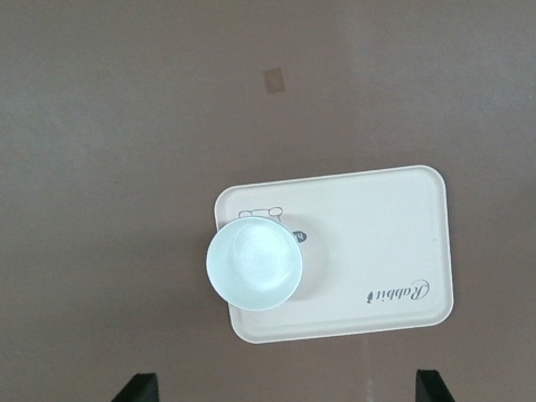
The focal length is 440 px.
end effector approach distance the cup at (x=254, y=261) - 41.1 centimeters
the cup at (x=254, y=261) left or right of hand - left
